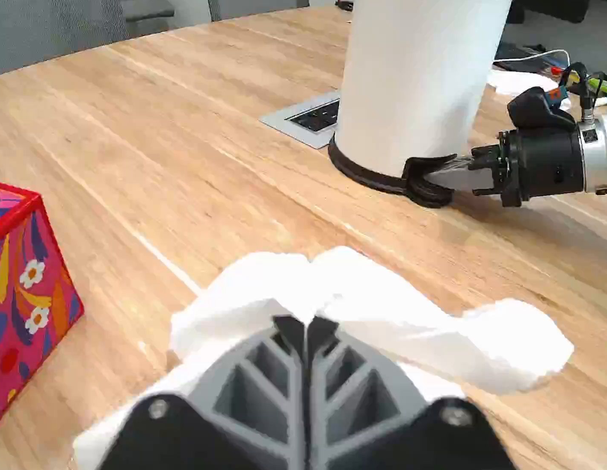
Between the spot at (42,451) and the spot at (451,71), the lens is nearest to the spot at (42,451).
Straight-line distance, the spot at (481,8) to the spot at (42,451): 50.8 centimeters.
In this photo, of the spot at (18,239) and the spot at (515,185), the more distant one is the spot at (515,185).
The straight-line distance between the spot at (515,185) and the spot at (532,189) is 2.0 centimeters.
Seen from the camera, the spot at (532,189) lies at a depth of 41.2 centimeters.
